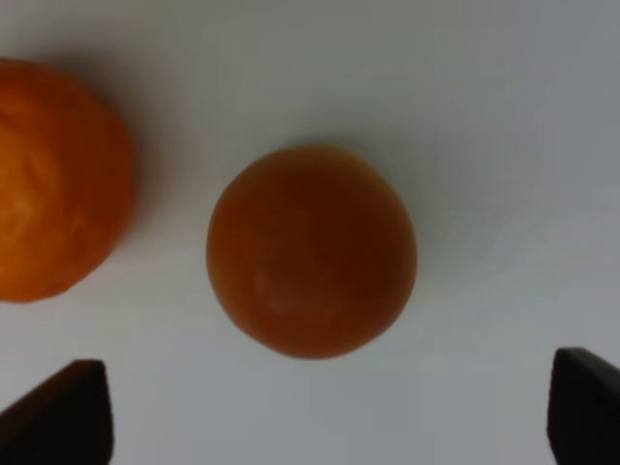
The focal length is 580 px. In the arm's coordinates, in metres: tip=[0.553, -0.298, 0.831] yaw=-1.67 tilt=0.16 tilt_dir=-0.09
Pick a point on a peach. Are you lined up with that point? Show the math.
Peach: at (313, 250)
Where the gripper would land: (325, 312)
Error right in the picture: about -0.004 m
Error up in the picture: about 0.016 m
Picture right, in the arm's axes = (cos(yaw), sin(yaw)) = (cos(-1.67), sin(-1.67)) = (-0.099, -0.995)
Picture up, in the arm's axes = (-sin(yaw), cos(yaw)) = (0.995, -0.099)
Move = error right * picture right + error up * picture up = -0.004 * (-0.099, -0.995) + 0.016 * (0.995, -0.099) = (0.016, 0.002) m
Goal = tip + move = (0.553, -0.298) + (0.016, 0.002) = (0.569, -0.296) m
Distance to move = sqrt(0.016^2 + 0.002^2) = 0.016 m
Lined up (within 0.02 m)? 0.016 < 0.02, so yes
